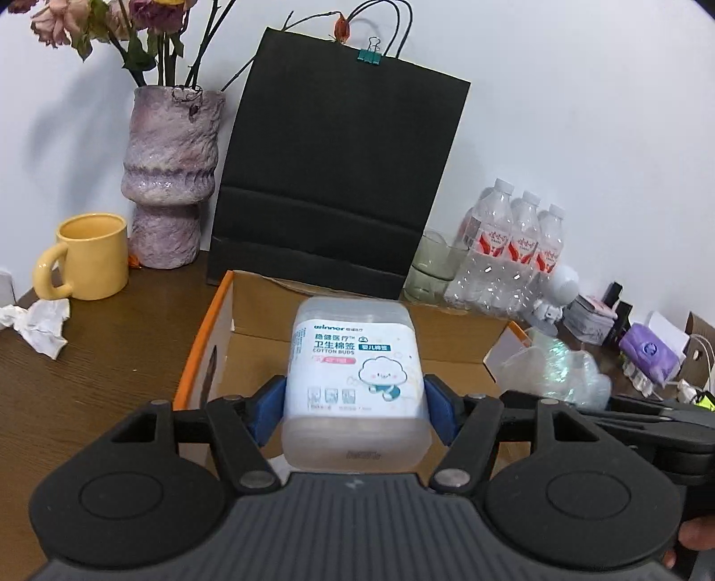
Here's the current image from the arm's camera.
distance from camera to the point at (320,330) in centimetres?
15.3

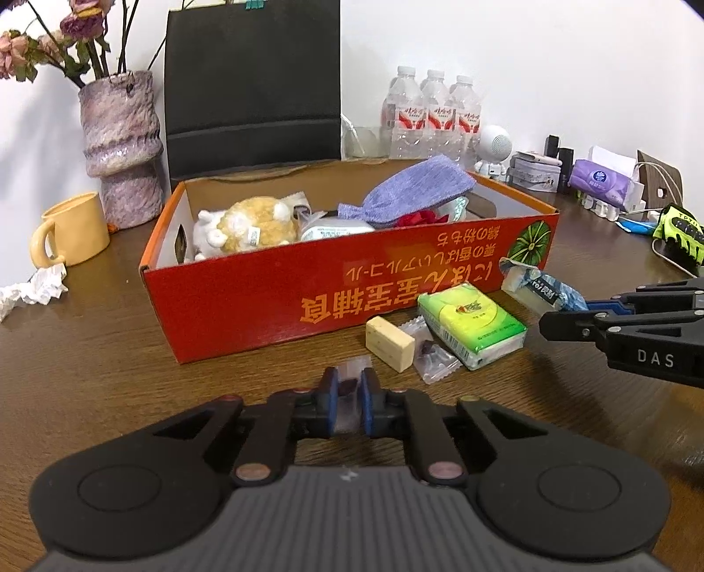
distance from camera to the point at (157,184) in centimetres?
44.5

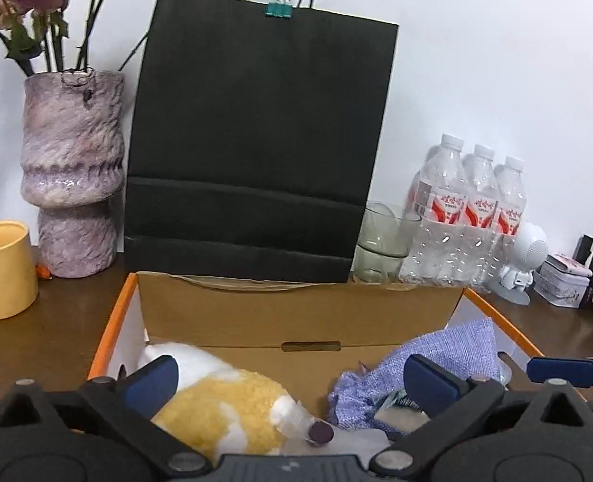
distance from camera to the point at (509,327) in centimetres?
28.2

